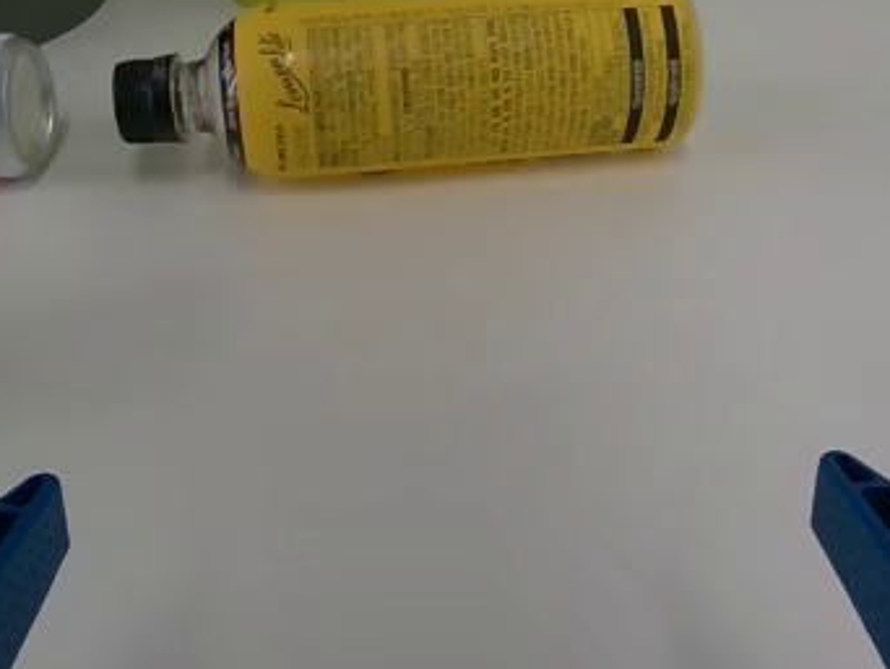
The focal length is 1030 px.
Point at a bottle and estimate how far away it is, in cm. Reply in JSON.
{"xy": [391, 81], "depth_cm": 34.3}
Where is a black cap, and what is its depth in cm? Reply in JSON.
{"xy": [144, 100], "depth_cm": 35.3}
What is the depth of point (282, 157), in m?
0.353
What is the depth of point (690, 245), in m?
0.341
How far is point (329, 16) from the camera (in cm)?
34.8
